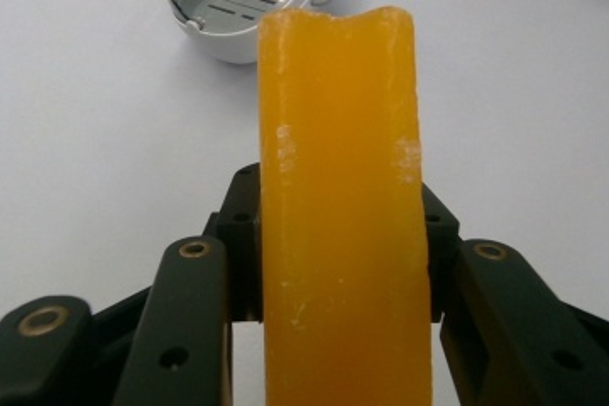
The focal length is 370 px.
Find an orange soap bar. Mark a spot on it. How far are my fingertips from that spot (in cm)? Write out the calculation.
Where the fingertips would meet: pixel (314, 187), depth ≈ 10.8 cm
Orange soap bar: pixel (345, 281), depth ≈ 7.5 cm
Forward = object depth - fingertip depth = 7.5 - 10.8 = -3.3 cm
Right of the fingertips ≈ 0.5 cm
Down from the fingertips ≈ 2.1 cm
Straight-line distance = √(forward² + right² + down²) = √((-3.3)² + 0.5² + 2.1²) = 3.9 cm
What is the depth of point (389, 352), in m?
0.07
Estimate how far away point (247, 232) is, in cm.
8.3
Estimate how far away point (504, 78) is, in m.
0.26
